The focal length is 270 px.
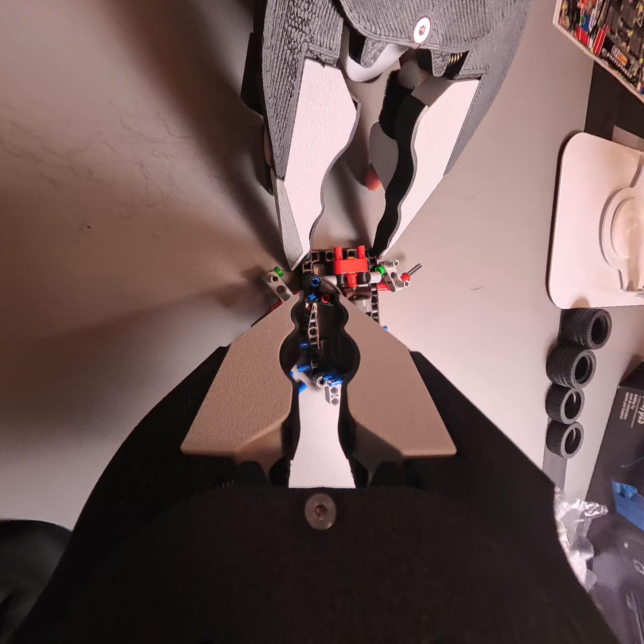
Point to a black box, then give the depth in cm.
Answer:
[631,418], 32.9 cm

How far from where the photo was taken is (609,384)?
0.34 metres

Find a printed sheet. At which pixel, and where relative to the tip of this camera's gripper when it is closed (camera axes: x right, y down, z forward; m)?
(609, 31), offset (0.278, -0.266, 0.108)

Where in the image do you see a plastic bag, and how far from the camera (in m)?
(585, 543), 0.330 m

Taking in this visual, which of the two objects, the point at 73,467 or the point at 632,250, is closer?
the point at 73,467

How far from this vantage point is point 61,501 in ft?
0.49

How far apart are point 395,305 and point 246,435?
16.9cm

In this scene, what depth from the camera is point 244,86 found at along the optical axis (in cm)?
11.6

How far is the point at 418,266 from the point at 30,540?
0.28 meters

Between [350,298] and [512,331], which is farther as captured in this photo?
[512,331]

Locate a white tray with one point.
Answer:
[592, 223]

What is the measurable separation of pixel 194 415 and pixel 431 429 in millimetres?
62

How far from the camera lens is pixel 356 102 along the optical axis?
4.09 inches

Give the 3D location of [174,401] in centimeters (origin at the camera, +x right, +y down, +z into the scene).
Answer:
(-4.1, 2.2, 7.5)

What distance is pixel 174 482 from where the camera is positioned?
0.06 meters

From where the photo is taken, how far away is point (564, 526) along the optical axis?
12.69 inches

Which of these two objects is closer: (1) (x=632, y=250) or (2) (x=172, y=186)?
(2) (x=172, y=186)

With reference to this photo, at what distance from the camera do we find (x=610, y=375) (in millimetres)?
336

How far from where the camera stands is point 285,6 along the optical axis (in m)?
0.08

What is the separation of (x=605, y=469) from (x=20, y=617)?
54.6 cm

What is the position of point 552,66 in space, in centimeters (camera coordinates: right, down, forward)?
(20.5, -22.7, 24.0)
